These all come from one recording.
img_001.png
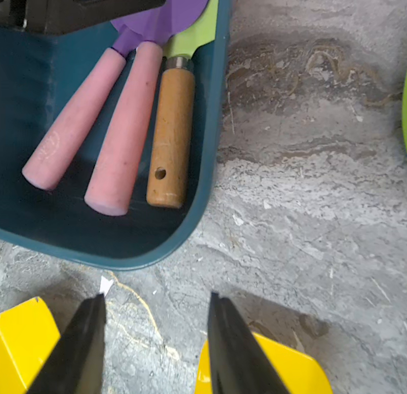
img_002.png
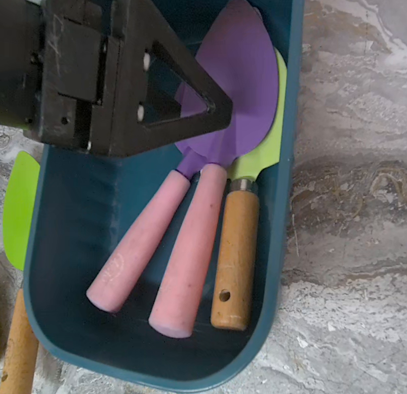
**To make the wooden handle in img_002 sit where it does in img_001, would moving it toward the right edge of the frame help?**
no

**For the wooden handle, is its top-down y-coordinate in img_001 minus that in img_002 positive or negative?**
negative

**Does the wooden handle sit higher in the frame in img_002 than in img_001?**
no

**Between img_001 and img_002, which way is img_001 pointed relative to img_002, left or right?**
right

